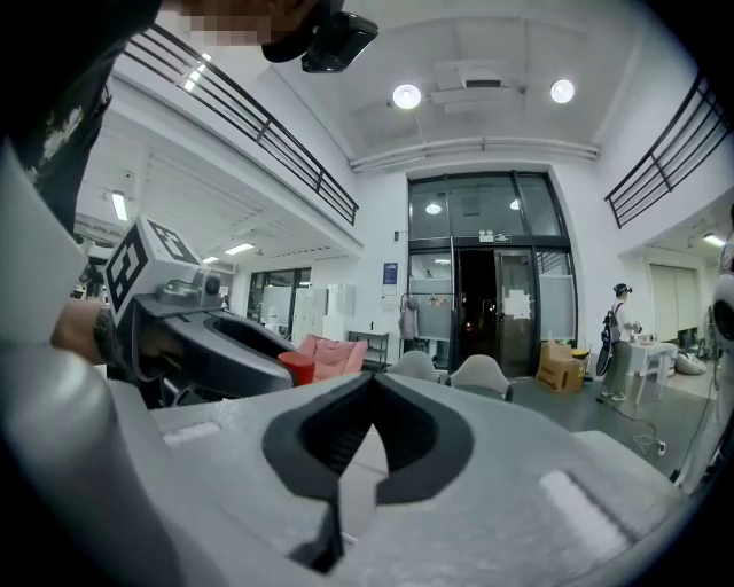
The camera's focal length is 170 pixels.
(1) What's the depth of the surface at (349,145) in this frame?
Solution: 3.57 metres
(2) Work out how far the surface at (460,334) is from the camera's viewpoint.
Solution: 3.16 metres
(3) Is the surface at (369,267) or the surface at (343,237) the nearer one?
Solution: the surface at (343,237)
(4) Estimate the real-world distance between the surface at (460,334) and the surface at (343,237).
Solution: 2.98 metres
